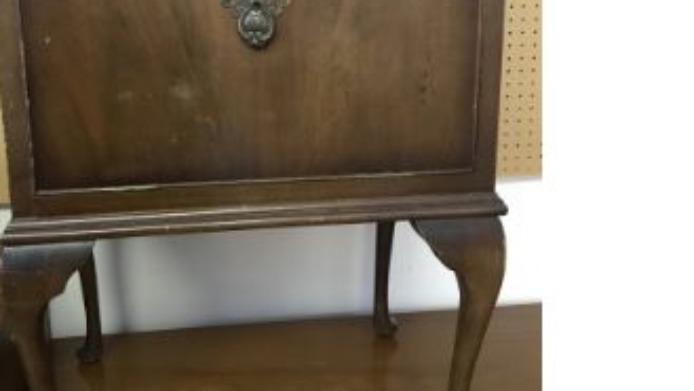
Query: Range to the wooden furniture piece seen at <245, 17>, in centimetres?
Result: 78.2 cm
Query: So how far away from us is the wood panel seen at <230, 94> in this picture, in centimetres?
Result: 79.6 cm
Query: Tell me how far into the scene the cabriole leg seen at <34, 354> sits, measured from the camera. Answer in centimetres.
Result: 82.5 cm
